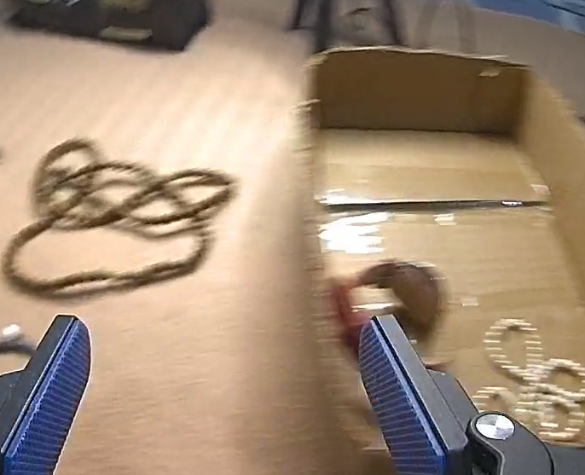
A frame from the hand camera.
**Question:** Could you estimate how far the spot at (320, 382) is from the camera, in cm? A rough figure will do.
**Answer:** 25 cm

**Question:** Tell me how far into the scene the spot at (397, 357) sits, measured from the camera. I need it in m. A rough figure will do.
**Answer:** 0.10 m

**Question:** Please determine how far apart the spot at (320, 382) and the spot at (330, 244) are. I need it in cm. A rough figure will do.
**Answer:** 8 cm

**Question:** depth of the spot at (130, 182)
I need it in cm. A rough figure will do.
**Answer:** 33 cm

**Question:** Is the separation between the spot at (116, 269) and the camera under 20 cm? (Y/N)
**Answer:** N

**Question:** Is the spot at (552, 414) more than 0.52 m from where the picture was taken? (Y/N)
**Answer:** N

